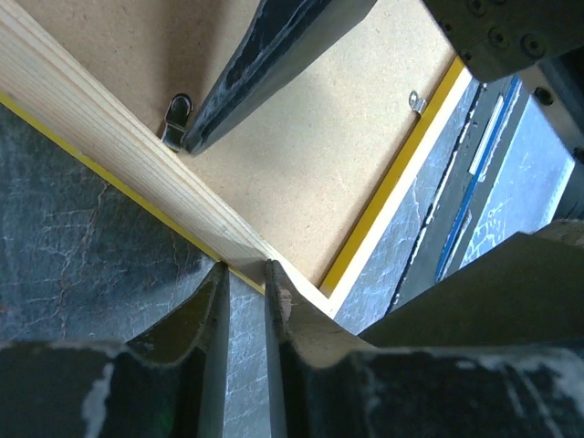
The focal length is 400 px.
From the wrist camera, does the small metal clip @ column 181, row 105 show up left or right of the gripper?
left

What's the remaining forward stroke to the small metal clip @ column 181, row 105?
1.6 cm

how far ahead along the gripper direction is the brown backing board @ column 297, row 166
3.6 cm

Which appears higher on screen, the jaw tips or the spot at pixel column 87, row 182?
the spot at pixel column 87, row 182

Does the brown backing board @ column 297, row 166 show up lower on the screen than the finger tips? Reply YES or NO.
NO

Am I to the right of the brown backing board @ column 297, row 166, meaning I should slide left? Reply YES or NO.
NO

